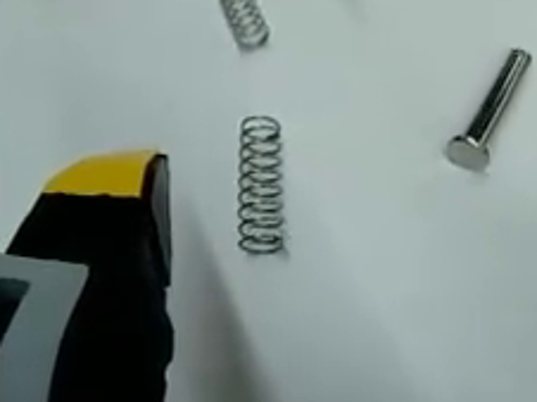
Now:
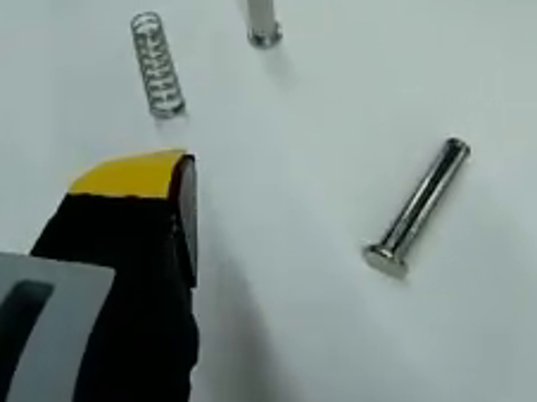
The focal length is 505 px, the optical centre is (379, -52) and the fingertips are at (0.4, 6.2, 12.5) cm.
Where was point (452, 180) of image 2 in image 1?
[520, 81]
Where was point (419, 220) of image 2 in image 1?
[496, 112]
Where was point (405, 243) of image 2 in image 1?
[487, 132]
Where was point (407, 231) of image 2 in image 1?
[488, 122]
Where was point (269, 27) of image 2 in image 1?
out of view
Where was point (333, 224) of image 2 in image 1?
[413, 133]
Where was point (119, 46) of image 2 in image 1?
out of view
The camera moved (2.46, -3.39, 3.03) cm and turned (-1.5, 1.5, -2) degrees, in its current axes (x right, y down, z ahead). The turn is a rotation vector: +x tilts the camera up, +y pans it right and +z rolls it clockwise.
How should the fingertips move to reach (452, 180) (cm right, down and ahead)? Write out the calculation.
In image 1: (520, 81)
Lens distortion: too large to triangulate
Estimated depth ≈ 18.1 cm
Right of the camera ≈ 2.8 cm
Down from the camera ≈ 9.1 cm
Offset = (right, down, depth) − fingertips = (2.8, 9.1, 18.1) − (0.4, 6.2, 12.5) = (2.4, 2.9, 5.6) cm
If I closed now, would that point be between the fingertips? no
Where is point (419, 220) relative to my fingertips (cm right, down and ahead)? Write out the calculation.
In image 1: (496, 112)
Lens distortion: too large to triangulate
Estimated depth ≈ 16.1 cm
Right of the camera ≈ 1.4 cm
Down from the camera ≈ 9.7 cm
Offset = (right, down, depth) − fingertips = (1.4, 9.7, 16.1) − (0.4, 6.2, 12.5) = (1.0, 3.5, 3.6) cm
If I closed now, would that point be between the fingertips? no
